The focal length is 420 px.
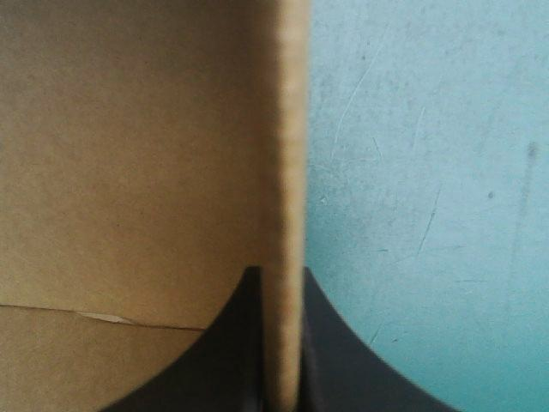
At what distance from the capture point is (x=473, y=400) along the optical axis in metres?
0.260

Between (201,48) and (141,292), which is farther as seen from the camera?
(141,292)

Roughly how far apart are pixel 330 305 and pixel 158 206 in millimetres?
101

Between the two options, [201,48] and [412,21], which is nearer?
[201,48]

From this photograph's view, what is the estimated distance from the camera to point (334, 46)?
0.860 feet

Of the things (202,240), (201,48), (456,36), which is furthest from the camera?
(456,36)

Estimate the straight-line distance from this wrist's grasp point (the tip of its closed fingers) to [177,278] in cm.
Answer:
7.5

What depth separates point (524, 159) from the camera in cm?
26.1

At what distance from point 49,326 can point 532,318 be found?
0.269 meters

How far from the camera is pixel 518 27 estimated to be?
0.262 m

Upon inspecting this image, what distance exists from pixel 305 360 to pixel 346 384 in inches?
0.47

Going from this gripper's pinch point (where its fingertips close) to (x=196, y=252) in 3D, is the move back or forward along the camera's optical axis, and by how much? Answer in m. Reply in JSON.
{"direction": "forward", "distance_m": 0.056}

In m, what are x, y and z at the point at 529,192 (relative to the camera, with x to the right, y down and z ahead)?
(0.156, 0.004, 0.260)

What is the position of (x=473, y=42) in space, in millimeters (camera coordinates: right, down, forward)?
(123, -88, 262)

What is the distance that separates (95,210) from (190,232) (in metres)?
0.042

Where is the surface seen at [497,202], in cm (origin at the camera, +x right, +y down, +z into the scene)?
(13.6, 1.0, 26.0)

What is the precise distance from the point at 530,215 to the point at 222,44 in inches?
8.51

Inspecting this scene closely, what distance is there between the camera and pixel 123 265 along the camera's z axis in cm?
18.6

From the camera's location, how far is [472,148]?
26.1 cm

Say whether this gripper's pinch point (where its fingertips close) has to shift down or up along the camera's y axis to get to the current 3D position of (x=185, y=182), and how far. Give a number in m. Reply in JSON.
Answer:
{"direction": "up", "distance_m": 0.034}

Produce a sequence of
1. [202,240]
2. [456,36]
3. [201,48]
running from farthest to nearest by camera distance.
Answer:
[456,36] > [202,240] > [201,48]

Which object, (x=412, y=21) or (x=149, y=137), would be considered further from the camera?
(x=412, y=21)

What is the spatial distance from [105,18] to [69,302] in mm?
125

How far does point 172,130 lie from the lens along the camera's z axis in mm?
165

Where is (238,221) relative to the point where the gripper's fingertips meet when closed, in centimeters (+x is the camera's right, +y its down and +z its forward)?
(-1.5, -1.8, 5.0)

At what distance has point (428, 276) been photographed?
26.0cm

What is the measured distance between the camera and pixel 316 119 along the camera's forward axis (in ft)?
0.856
